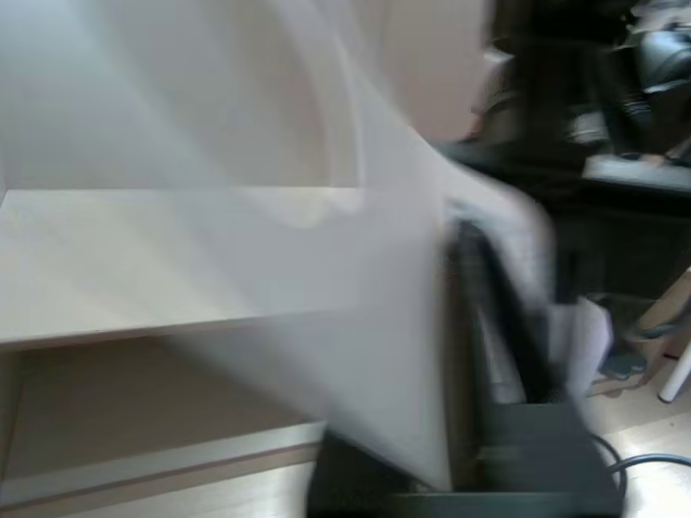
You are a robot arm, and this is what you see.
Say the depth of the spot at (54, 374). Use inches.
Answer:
About 43.5 in.
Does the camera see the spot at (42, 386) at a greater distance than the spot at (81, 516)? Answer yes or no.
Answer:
Yes.
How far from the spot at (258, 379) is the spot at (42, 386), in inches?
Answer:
About 16.5 in.
